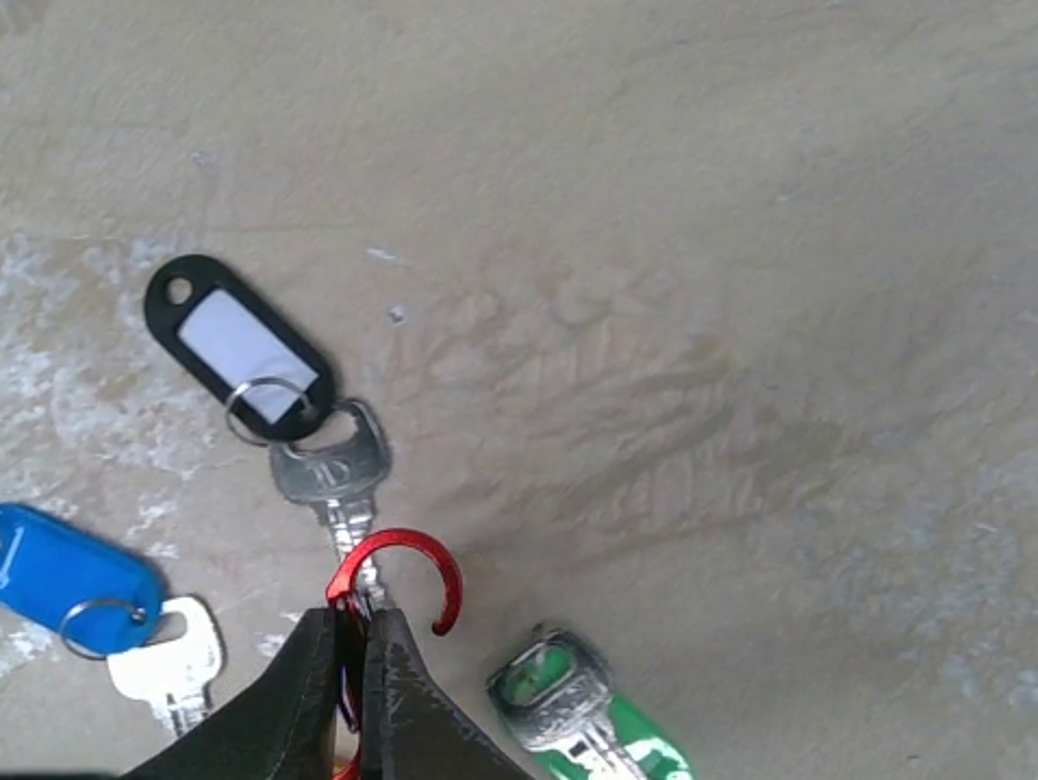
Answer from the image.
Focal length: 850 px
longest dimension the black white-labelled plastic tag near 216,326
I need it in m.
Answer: close to 0.048 m
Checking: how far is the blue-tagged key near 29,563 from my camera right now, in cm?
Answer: Maybe 18.5 cm.
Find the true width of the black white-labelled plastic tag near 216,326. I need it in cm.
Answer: About 2.1 cm.
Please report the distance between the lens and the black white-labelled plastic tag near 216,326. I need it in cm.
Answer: 18.0 cm or so.
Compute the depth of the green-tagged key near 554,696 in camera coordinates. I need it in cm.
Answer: 17.6 cm.
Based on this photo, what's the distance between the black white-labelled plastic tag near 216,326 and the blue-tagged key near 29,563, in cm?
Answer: 6.6 cm or so.
